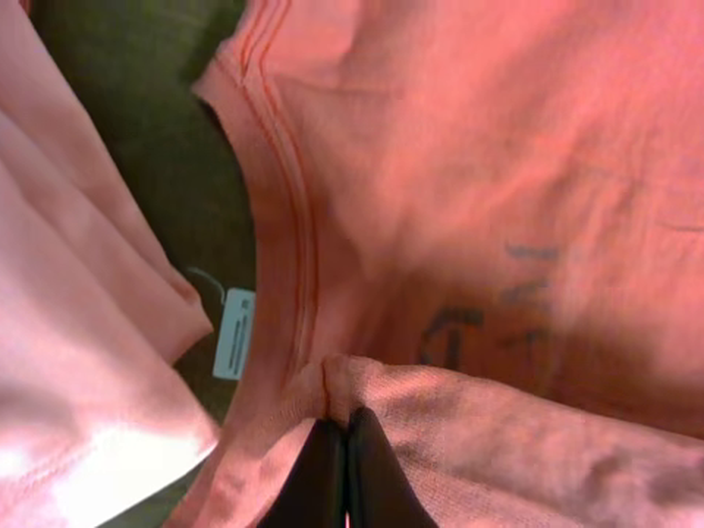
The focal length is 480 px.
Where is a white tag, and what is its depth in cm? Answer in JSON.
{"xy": [241, 298], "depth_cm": 17.4}
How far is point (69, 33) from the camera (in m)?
0.16
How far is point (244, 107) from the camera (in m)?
0.17
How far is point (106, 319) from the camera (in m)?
0.10
